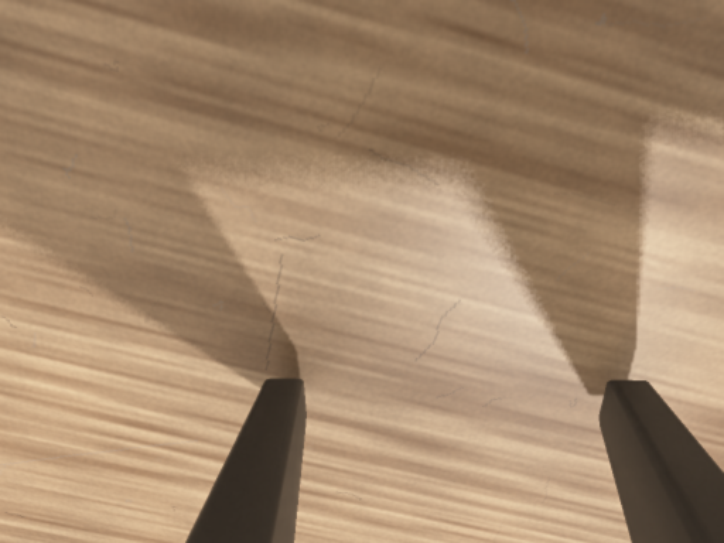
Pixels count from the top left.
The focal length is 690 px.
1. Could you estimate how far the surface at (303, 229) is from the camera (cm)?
Around 9.1 centimetres.
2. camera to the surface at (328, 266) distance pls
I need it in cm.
Around 9.4 centimetres.
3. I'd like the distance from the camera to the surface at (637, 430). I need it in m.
Around 0.087 metres.
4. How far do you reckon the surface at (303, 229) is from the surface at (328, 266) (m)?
Around 0.007 metres.
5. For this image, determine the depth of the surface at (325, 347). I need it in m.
Around 0.101 metres.
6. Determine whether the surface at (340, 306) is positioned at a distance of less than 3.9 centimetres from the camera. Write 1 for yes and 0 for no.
0
